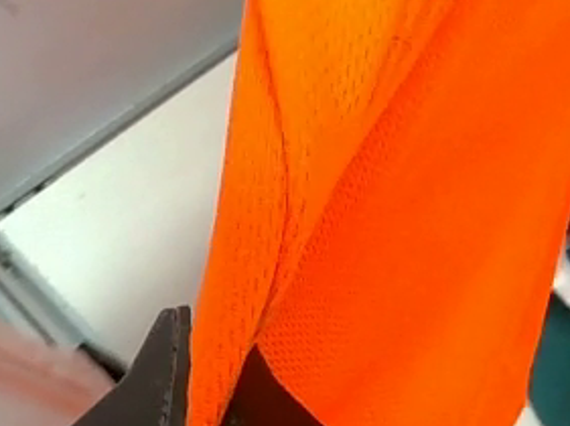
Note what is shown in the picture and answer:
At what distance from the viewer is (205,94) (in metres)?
0.694

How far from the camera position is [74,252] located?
593mm

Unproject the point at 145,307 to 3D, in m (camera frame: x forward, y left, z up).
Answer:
(0.559, 0.101, -0.064)

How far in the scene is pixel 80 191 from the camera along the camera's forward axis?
0.629m

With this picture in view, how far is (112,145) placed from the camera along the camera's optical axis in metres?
0.660

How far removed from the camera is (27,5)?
0.576 meters

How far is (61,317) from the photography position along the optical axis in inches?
22.22

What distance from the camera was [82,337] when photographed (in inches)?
21.58

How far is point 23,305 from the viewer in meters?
0.576

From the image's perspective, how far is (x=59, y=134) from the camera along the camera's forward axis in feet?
2.179
